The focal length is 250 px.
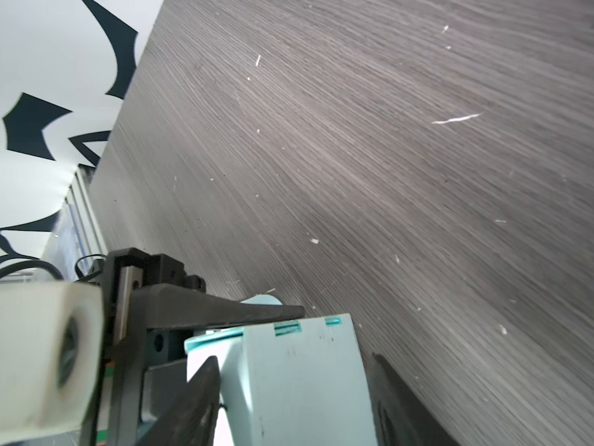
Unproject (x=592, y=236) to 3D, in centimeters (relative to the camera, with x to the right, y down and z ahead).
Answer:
(13.8, 0.6, 11.6)

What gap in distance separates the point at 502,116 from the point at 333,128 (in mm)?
103

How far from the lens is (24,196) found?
1.542ft

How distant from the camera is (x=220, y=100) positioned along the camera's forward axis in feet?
0.891

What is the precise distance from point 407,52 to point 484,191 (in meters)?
0.101

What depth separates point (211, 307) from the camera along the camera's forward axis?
12.7 centimetres

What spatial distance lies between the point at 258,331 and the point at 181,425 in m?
0.046

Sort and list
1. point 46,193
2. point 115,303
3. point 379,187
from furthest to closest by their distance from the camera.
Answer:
point 46,193 → point 379,187 → point 115,303

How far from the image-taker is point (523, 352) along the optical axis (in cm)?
12.5

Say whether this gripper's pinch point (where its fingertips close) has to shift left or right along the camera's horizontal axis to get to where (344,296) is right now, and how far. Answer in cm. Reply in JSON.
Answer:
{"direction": "right", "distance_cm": 3.5}

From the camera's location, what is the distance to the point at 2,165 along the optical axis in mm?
422

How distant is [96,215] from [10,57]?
0.758ft

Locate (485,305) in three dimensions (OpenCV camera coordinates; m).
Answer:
(0.102, 0.042, 0.135)

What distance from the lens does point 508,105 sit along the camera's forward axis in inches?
5.41

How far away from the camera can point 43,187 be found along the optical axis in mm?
480

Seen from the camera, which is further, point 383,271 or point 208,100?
point 208,100

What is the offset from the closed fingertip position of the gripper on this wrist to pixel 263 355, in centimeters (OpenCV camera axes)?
(-1.3, 0.0, 0.8)

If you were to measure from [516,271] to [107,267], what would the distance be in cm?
21.5

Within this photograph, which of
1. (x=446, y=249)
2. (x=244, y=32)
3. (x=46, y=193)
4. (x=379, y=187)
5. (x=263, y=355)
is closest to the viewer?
(x=263, y=355)

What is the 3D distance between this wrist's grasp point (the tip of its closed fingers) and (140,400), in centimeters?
7.1

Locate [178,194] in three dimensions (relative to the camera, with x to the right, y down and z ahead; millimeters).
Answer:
(-143, -32, 299)

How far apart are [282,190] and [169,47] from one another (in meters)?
0.283

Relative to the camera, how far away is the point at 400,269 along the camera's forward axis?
0.159 meters

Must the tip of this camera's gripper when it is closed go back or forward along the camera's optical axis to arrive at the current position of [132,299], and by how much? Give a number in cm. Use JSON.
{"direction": "forward", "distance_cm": 3.1}

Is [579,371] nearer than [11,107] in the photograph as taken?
Yes

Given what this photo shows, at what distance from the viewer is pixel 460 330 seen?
13.9cm

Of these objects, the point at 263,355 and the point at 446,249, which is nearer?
the point at 263,355
